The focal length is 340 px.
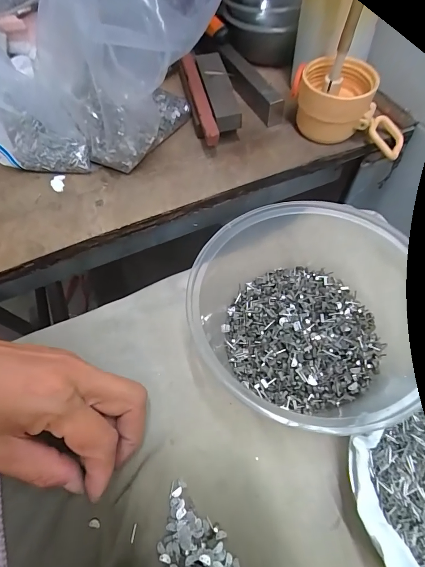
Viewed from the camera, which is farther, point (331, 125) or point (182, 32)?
point (331, 125)

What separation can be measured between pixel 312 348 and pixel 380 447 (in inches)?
2.83

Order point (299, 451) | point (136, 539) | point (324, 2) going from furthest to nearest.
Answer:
1. point (324, 2)
2. point (299, 451)
3. point (136, 539)

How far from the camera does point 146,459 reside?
0.211 meters

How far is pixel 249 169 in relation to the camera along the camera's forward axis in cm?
30.3

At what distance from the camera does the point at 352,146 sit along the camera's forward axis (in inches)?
12.28

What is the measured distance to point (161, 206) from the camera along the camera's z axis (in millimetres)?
285

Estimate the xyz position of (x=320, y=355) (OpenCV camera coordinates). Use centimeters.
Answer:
(7.0, 4.6, 21.8)

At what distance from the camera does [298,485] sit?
204 millimetres

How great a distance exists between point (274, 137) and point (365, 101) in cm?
8.2

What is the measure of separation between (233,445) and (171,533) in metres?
0.058

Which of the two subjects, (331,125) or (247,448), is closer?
(247,448)

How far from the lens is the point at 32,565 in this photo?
0.620 ft

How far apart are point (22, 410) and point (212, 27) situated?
40.0cm

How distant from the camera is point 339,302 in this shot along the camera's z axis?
23.4 cm

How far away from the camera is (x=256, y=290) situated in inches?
9.93

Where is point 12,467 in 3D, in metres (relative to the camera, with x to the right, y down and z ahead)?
(-0.104, 0.095, 0.174)

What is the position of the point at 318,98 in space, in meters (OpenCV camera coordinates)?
(0.088, -0.154, 0.280)

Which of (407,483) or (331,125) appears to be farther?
(331,125)

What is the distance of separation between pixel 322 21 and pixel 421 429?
33.1 centimetres

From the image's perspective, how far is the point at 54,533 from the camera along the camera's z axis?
19.6cm

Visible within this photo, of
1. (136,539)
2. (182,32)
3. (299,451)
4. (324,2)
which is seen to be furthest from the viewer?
(324,2)

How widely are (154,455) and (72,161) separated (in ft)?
0.828
